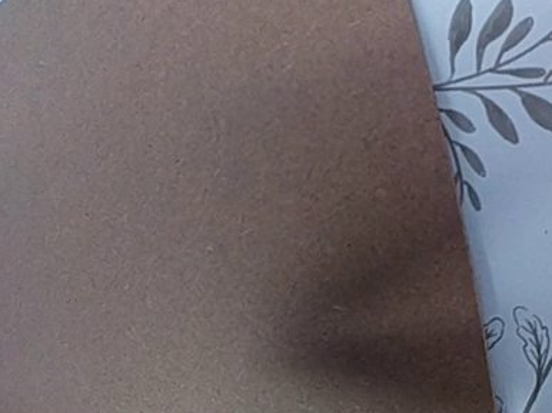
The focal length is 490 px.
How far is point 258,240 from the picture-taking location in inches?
4.88

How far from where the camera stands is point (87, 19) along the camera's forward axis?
16.9 cm

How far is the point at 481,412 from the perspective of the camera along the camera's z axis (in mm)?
93

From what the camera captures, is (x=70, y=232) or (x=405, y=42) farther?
(x=70, y=232)

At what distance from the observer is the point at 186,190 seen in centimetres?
13.7

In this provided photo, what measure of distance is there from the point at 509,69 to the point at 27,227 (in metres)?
0.183

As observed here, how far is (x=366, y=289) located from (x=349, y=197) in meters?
0.021

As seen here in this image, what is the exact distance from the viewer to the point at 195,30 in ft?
0.454

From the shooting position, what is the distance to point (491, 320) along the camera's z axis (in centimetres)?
9.3

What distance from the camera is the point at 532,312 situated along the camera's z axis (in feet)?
0.291

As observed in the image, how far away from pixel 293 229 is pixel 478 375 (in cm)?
5.5

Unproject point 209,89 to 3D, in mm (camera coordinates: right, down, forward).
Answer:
(-19, -33, 134)

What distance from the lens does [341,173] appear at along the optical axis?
112 millimetres

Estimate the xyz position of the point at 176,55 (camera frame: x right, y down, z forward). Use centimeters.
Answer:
(-3.1, -4.6, 14.2)

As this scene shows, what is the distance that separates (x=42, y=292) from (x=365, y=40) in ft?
0.504

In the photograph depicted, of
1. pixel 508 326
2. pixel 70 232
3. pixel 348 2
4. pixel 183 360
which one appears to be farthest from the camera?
pixel 70 232

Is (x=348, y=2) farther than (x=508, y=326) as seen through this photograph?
Yes

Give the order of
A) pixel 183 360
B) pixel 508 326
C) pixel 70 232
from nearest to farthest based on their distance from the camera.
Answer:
pixel 508 326 → pixel 183 360 → pixel 70 232

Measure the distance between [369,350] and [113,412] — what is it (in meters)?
0.102

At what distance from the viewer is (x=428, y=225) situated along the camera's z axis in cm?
10.1

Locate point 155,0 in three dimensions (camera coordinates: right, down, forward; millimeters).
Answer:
(-41, -67, 149)

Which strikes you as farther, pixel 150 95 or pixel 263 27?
pixel 150 95

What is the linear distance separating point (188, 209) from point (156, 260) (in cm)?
2.0
